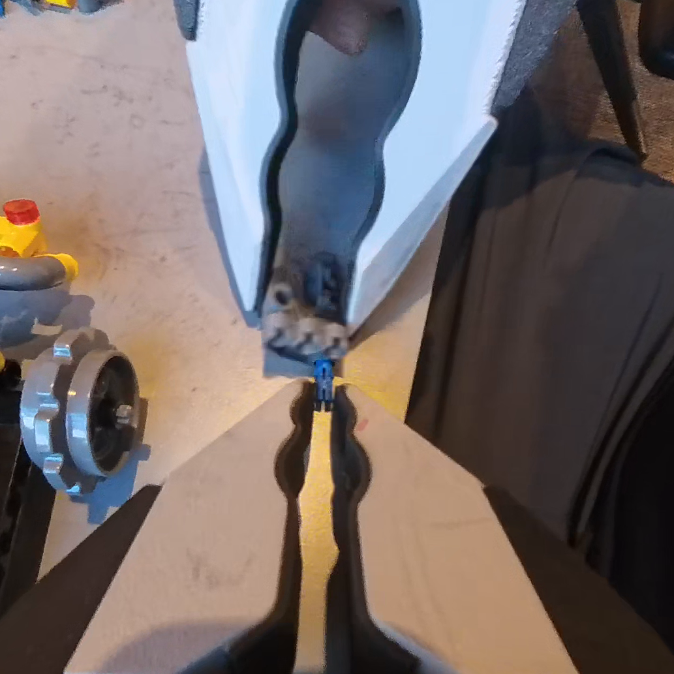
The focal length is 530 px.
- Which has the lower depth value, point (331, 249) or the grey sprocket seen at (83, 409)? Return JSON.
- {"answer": "grey sprocket seen at (83, 409)"}
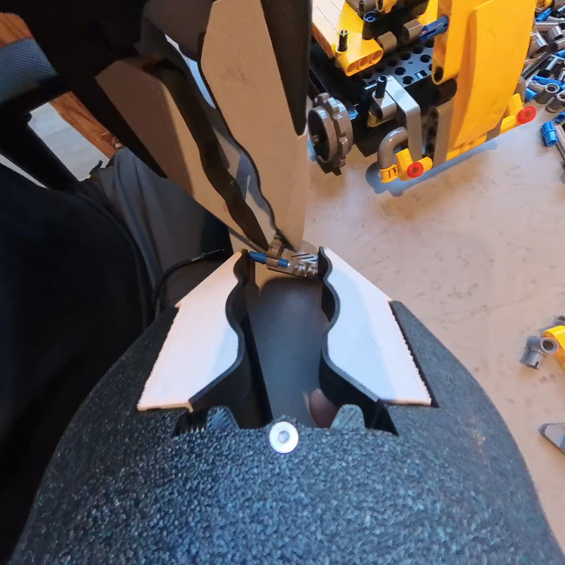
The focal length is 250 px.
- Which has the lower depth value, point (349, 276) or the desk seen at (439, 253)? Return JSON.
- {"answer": "point (349, 276)"}
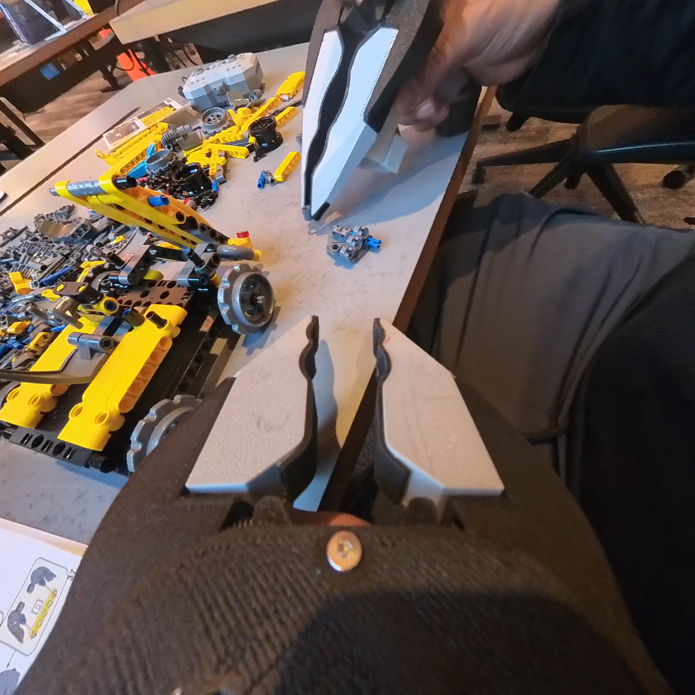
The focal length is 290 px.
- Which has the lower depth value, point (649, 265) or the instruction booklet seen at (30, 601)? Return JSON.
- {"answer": "instruction booklet seen at (30, 601)"}
